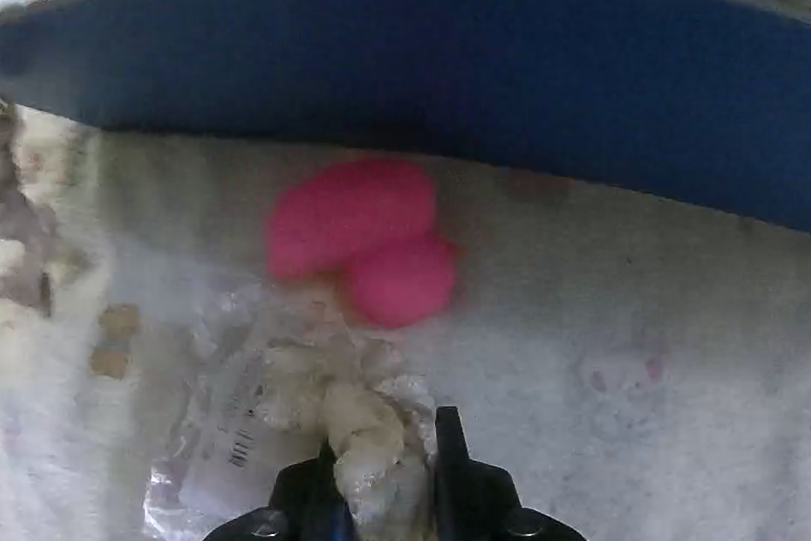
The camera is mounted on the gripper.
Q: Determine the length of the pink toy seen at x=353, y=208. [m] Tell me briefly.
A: The longest side of the pink toy seen at x=353, y=208 is approximately 0.045 metres.
